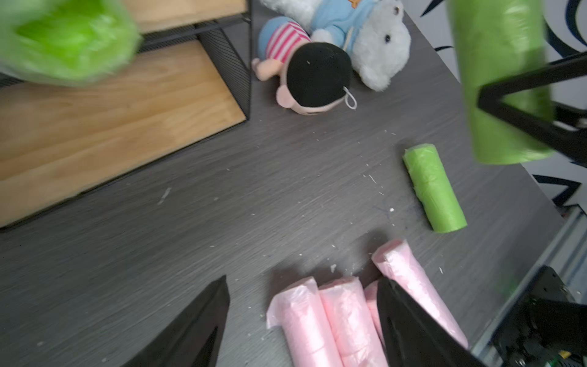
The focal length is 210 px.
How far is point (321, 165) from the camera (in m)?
0.33
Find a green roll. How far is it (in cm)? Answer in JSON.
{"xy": [433, 187], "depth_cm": 32.9}
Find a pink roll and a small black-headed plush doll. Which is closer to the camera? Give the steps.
Pink roll: pixel (341, 293), depth ≈ 23.5 cm
Small black-headed plush doll: pixel (312, 66), depth ≈ 27.4 cm
Compare the depths: 23.5 < 27.4
Closer: pink roll
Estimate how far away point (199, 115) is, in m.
0.29
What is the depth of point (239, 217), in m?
0.28
